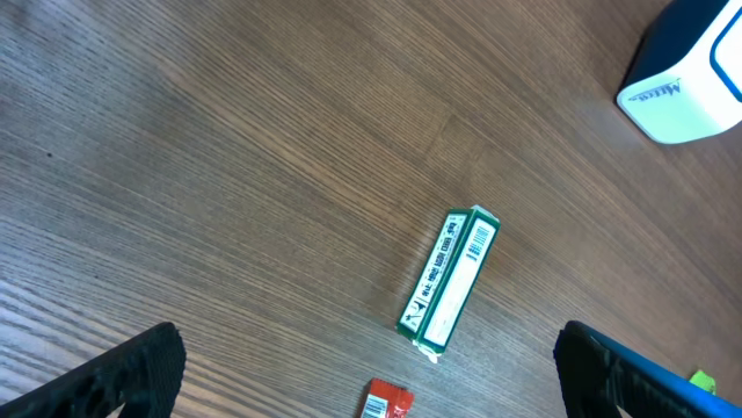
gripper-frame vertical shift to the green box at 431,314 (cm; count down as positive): 9.0
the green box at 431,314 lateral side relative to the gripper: right
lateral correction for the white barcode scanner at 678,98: right
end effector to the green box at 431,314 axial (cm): 11.3
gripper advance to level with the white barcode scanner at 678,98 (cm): 24.7
